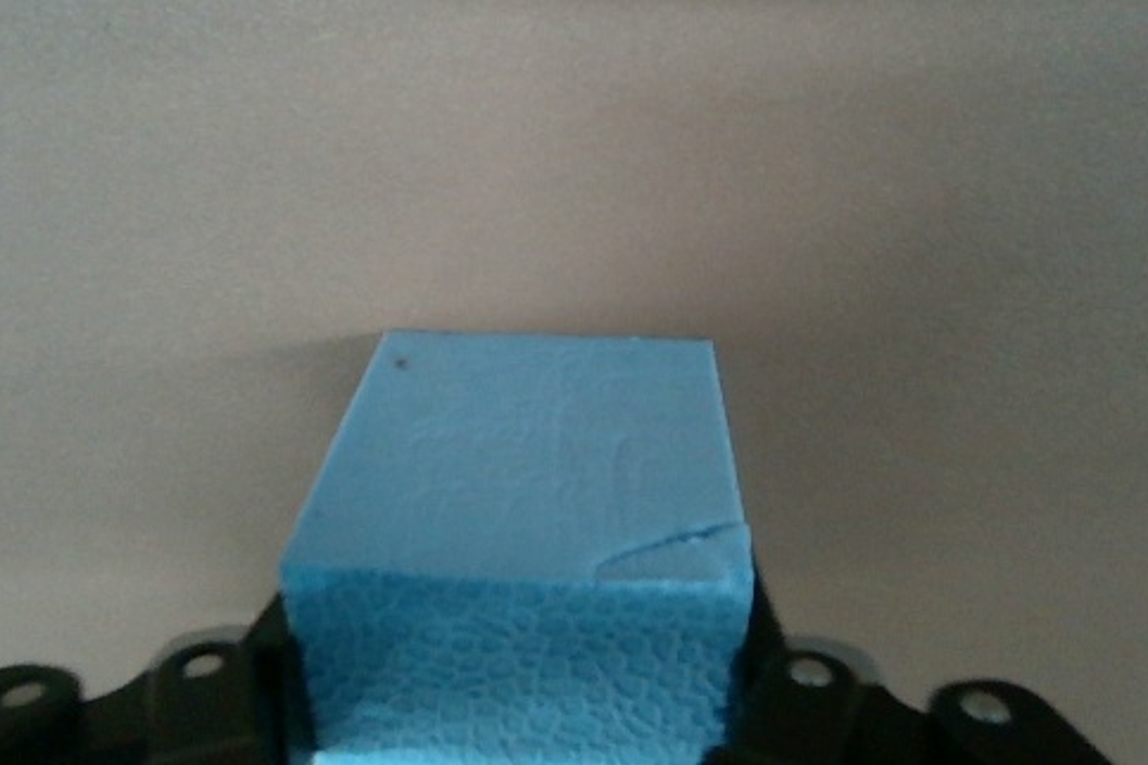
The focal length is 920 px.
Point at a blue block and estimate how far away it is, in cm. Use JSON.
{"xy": [516, 566], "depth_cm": 11.7}
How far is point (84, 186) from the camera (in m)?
0.151
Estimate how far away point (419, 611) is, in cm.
11.7
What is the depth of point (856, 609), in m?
0.182
